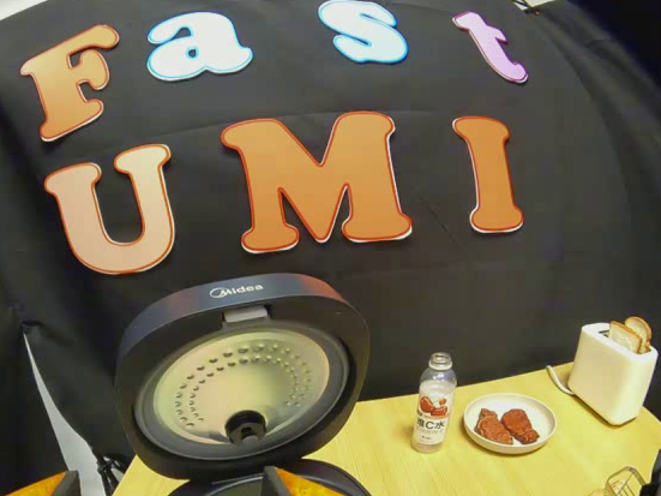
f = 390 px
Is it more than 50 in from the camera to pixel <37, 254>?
No.
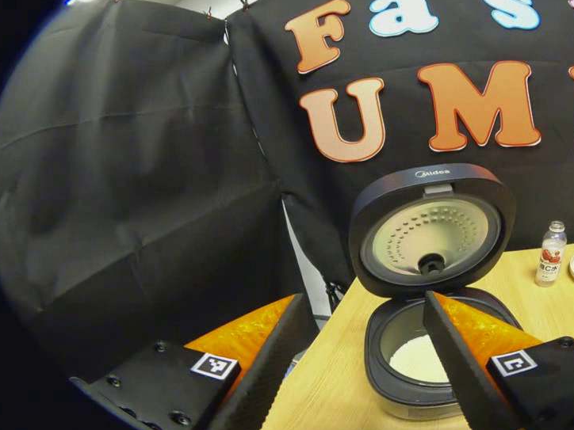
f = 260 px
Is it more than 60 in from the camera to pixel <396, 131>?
No.
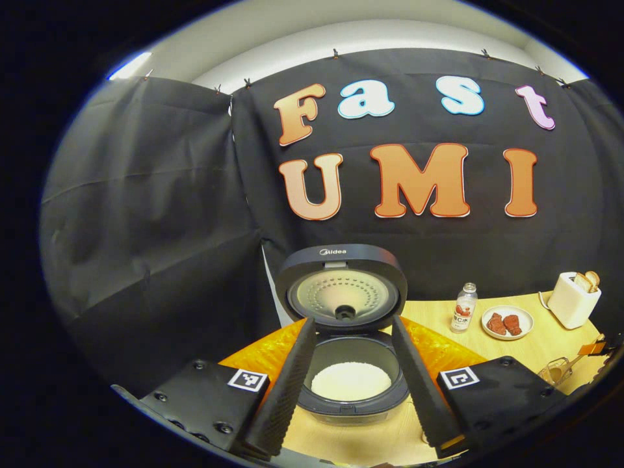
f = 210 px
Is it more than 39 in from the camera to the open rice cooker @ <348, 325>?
No.
